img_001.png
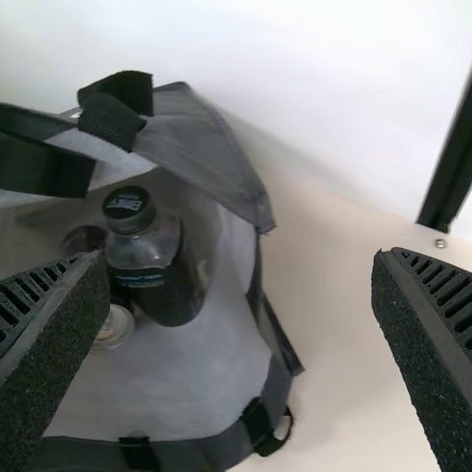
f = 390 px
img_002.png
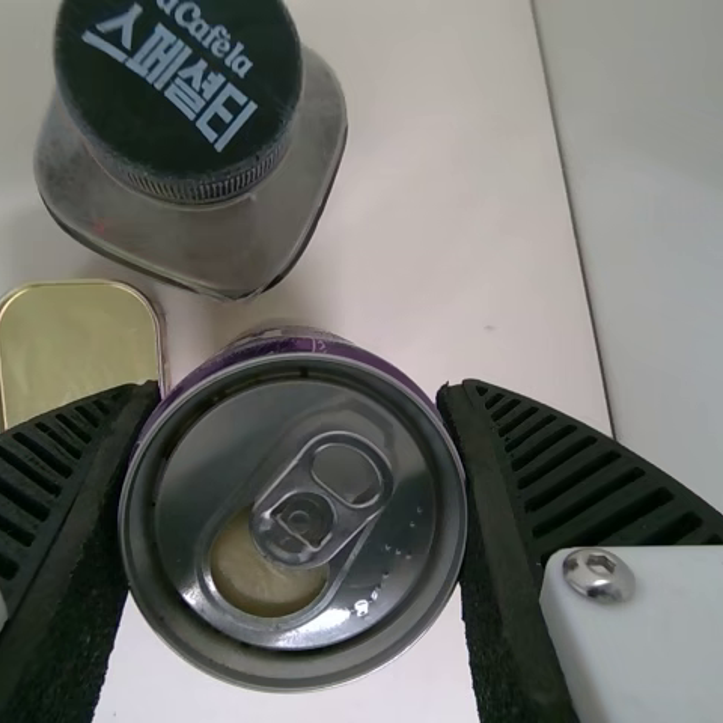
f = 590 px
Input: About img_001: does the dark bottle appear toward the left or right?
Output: Left.
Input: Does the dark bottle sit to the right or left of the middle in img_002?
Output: Left.
